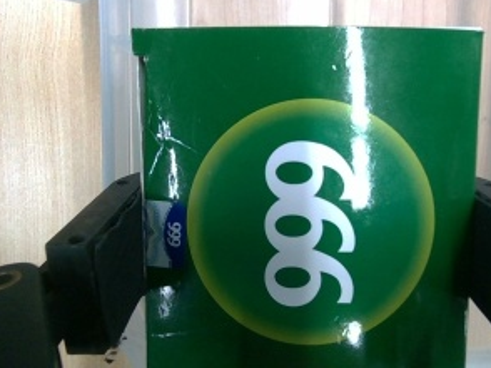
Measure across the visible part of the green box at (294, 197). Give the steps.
Physical size ~ 7.1 cm
Edges: (146, 197), (473, 197)
Size in the image = 473 - 146 = 327 px
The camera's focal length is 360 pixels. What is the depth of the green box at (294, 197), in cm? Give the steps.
Distance = focal length * physical size / size in the image = 360 * 7.1 / 327 = 7.8 cm
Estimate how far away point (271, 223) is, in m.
0.076
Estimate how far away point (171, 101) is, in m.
0.075
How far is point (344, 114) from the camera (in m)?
0.074
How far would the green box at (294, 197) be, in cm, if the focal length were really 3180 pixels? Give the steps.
Distance = focal length * physical size / size in the image = 3180 * 7.1 / 327 = 69.0 cm
